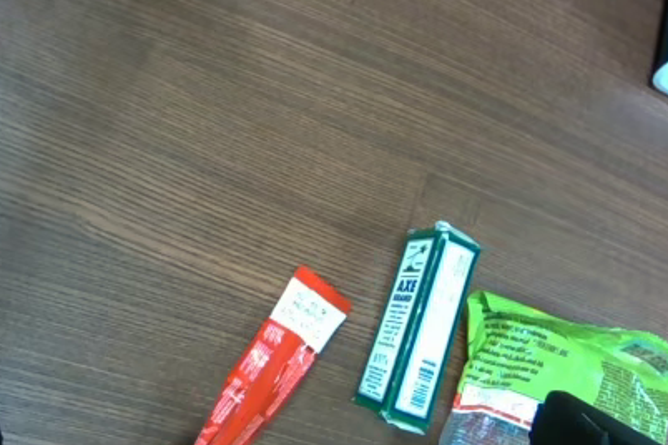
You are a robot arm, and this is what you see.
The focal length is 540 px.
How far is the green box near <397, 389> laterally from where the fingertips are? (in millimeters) Right 60 millimeters.
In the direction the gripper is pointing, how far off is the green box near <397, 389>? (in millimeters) 120 millimeters.
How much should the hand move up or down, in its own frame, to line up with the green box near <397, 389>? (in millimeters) Down 102 millimeters.
